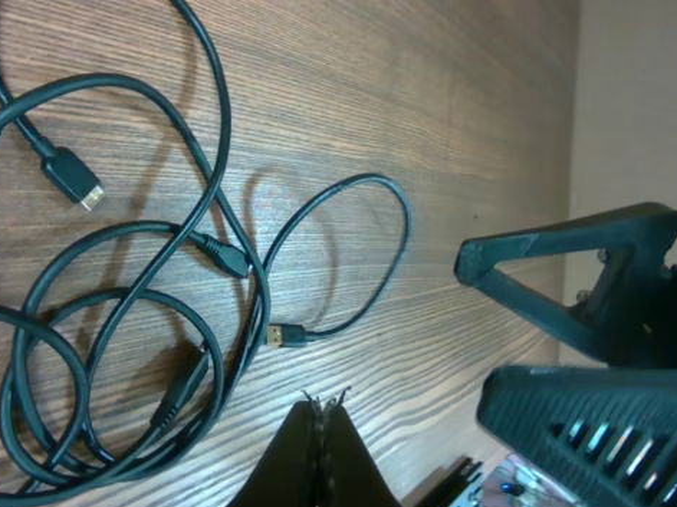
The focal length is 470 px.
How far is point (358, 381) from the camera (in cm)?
38.6
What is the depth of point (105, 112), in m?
0.217
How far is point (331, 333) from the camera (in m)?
0.352
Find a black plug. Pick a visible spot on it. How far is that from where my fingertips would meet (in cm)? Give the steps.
Where the fingertips would meet: pixel (319, 424), depth ≈ 9.5 cm
Black plug: pixel (66, 170), depth ≈ 19.9 cm
Ahead = object depth − fingertip depth = 19.9 − 9.5 = 10.4 cm
Right of the fingertips ≈ -11.0 cm
Down from the fingertips ≈ -7.2 cm
Total distance = √(ahead² + right² + down²) = √(10.4² + (-11.0)² + (-7.2)²) = 16.8 cm
